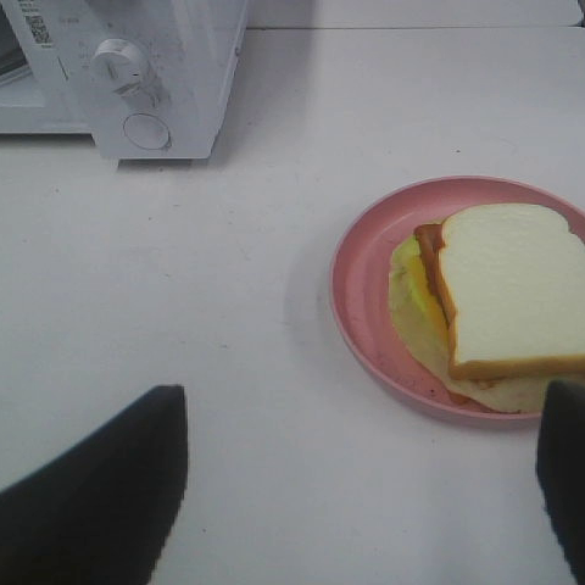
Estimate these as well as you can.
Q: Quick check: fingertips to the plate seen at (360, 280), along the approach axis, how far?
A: About 30.9 cm, forward only.
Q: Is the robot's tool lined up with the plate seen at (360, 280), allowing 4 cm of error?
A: no
